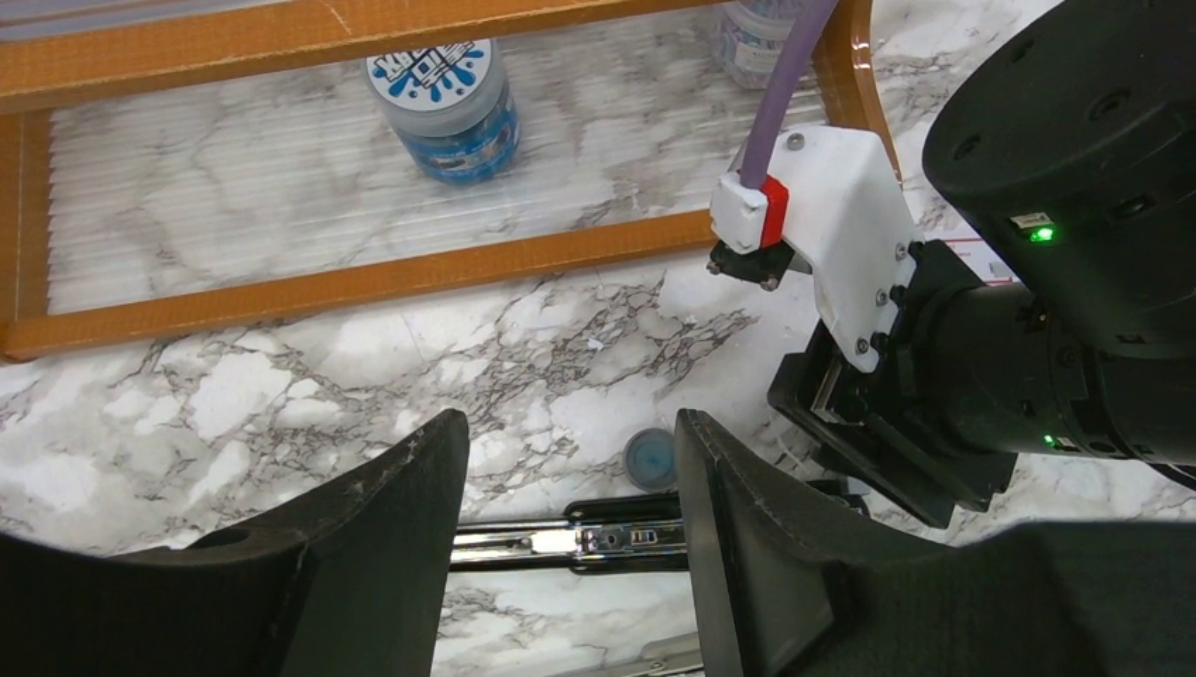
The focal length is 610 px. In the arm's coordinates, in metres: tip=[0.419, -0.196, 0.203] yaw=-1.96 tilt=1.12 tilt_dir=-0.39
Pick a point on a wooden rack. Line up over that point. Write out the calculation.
Wooden rack: at (85, 66)
Where the gripper would land: (590, 465)
Error right in the picture ≈ -0.164 m
Error up in the picture ≈ 0.122 m
Picture right, in the arm's axes = (cos(yaw), sin(yaw)) = (cos(-1.96), sin(-1.96)) = (-0.379, -0.925)
Picture up, in the arm's axes = (-sin(yaw), cos(yaw)) = (0.925, -0.379)
Move = error right × picture right + error up × picture up = -0.164 × (-0.379, -0.925) + 0.122 × (0.925, -0.379) = (0.175, 0.105) m
Target = tip + move = (0.419, -0.196) + (0.175, 0.105) = (0.594, -0.091) m
Distance to move = √(0.175² + 0.105²) = 0.204 m
Lined up before moving (within 0.02 m)? 0.204 ≥ 0.02, so no
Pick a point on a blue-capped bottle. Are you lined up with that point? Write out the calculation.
Blue-capped bottle: at (437, 85)
Where the gripper would land: (590, 465)
Error right in the picture ≈ -0.068 m
Error up in the picture ≈ 0.167 m
Picture right, in the arm's axes = (cos(yaw), sin(yaw)) = (cos(-1.96), sin(-1.96)) = (-0.379, -0.925)
Picture up, in the arm's axes = (-sin(yaw), cos(yaw)) = (0.925, -0.379)
Move = error right × picture right + error up × picture up = -0.068 × (-0.379, -0.925) + 0.167 × (0.925, -0.379) = (0.180, 0.000) m
Target = tip + move = (0.419, -0.196) + (0.180, 0.000) = (0.599, -0.196) m
Distance to move = √(0.180² + 0.000²) = 0.180 m
Lined up (within 0.02 m)? 0.180 ≥ 0.02, so no
